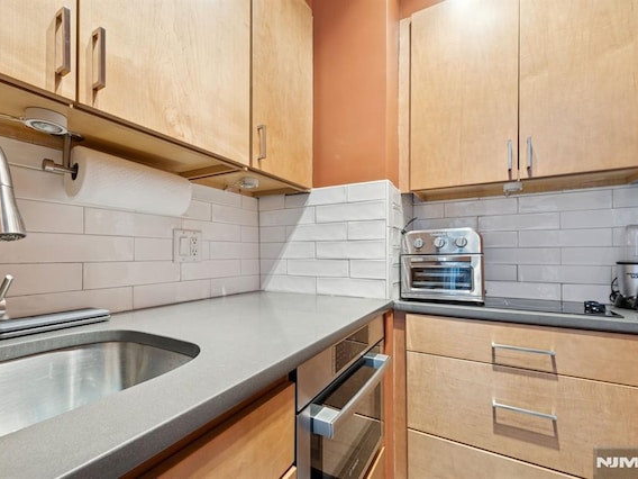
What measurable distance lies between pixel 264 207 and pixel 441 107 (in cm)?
93

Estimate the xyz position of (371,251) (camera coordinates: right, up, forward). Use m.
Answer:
(0.22, -0.05, 1.39)

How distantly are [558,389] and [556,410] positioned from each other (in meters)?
0.07

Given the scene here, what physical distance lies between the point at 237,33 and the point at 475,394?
1.45 m

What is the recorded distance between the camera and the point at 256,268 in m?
1.63

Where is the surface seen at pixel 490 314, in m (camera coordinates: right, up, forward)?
(0.60, -0.26, 1.18)

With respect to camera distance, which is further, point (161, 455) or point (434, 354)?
point (434, 354)

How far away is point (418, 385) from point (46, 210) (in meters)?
1.36

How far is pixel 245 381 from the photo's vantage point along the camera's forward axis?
1.63ft

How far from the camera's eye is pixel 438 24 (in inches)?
58.2

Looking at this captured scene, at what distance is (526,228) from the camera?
5.16 feet

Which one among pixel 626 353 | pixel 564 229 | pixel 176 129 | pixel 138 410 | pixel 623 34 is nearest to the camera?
pixel 138 410

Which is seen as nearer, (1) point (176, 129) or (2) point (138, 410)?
(2) point (138, 410)

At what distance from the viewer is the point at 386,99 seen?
1423 mm

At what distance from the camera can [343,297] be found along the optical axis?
1420mm

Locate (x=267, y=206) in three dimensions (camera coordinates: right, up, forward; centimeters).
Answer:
(-26, 17, 164)

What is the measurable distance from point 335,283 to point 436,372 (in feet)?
1.72

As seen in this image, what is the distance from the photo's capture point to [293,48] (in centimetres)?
133

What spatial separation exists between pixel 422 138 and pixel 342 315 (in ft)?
3.07

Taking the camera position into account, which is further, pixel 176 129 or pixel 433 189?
pixel 433 189

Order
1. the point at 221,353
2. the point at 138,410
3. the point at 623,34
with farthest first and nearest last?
the point at 623,34 > the point at 221,353 > the point at 138,410

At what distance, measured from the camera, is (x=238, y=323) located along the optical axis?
2.85ft

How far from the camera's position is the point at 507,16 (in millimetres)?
1351
